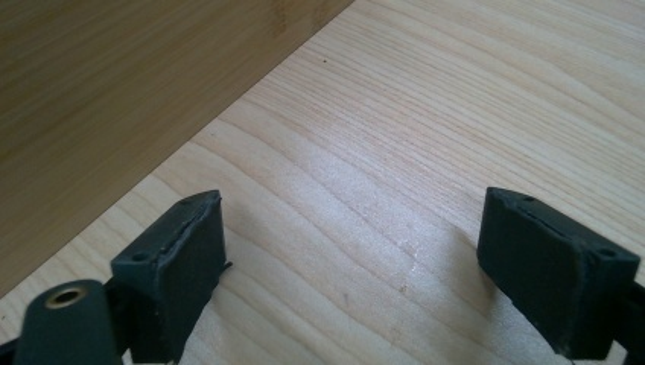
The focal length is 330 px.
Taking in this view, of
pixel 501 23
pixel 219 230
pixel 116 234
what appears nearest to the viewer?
pixel 219 230

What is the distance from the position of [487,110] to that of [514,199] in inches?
2.61

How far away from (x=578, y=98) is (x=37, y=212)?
0.191m

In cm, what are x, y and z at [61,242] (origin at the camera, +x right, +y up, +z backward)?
(-8.0, -1.9, -10.1)

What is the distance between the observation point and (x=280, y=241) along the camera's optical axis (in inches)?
4.06

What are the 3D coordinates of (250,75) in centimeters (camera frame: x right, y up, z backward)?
(-2.8, 4.2, -13.1)

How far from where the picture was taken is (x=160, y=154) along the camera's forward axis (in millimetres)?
115

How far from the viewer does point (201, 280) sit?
74mm

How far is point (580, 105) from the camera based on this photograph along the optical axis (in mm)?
130

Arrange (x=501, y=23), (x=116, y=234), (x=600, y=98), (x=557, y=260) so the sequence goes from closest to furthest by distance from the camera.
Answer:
(x=557, y=260) → (x=116, y=234) → (x=600, y=98) → (x=501, y=23)

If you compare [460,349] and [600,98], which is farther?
[600,98]

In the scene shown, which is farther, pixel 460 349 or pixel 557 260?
pixel 460 349

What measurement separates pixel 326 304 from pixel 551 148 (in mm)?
99

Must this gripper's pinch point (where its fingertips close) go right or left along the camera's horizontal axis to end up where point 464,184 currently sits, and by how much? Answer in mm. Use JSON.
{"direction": "right", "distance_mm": 40}

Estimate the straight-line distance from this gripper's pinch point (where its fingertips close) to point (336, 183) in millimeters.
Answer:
7

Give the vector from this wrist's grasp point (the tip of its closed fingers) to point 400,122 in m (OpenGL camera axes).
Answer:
(0.021, 0.029, -0.014)

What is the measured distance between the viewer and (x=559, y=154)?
4.67 inches

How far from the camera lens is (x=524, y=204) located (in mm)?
72

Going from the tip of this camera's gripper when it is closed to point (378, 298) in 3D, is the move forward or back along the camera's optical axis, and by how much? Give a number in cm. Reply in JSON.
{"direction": "back", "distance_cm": 1.8}

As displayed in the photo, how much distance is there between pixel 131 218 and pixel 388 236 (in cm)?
8.3

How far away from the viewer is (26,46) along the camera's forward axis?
0.069m

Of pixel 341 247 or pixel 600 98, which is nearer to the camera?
pixel 341 247

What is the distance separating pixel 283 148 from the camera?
0.395 feet

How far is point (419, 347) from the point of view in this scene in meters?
0.088

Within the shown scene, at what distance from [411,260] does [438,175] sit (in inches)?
1.29

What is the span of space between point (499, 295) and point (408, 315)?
27 millimetres

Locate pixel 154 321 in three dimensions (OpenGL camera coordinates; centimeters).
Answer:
(-2.9, -2.5, -5.8)
